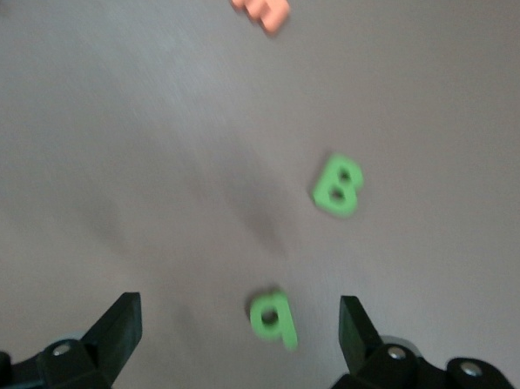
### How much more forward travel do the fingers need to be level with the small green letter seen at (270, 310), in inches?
approx. 1.4 in

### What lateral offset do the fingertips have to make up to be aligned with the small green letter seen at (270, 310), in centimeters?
right: 1.5 cm

